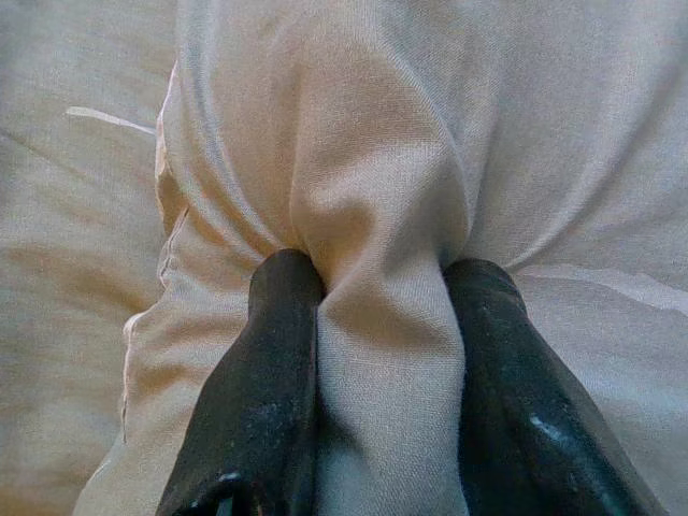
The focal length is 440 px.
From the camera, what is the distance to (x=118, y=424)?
0.124m

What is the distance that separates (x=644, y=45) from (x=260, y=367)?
4.26 inches

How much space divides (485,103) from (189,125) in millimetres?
72

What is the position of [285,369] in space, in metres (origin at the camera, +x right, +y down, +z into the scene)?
(-0.008, 0.016, 0.060)

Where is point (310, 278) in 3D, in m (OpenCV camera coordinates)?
(-0.006, 0.004, 0.080)

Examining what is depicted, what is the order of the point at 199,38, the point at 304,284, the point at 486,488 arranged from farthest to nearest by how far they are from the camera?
the point at 199,38 → the point at 304,284 → the point at 486,488

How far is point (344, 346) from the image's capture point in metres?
0.067

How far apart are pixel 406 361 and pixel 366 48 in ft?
0.159

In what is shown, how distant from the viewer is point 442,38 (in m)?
0.075

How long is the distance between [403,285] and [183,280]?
0.256 feet

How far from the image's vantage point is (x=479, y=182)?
87mm

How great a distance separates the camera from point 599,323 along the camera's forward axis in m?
0.100

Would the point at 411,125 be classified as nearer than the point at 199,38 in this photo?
Yes

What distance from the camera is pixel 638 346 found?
9.7cm

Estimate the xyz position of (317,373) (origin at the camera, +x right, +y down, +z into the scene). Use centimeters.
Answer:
(-0.4, 1.8, 6.6)

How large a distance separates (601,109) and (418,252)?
0.200ft

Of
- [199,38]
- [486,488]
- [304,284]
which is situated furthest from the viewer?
[199,38]

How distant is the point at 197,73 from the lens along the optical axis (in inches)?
4.30

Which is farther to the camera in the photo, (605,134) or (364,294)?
(605,134)

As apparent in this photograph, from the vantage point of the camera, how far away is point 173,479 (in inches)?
2.16

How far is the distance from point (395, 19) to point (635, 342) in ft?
0.285

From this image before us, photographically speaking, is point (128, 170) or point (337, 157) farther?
point (128, 170)

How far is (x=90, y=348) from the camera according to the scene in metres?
0.124
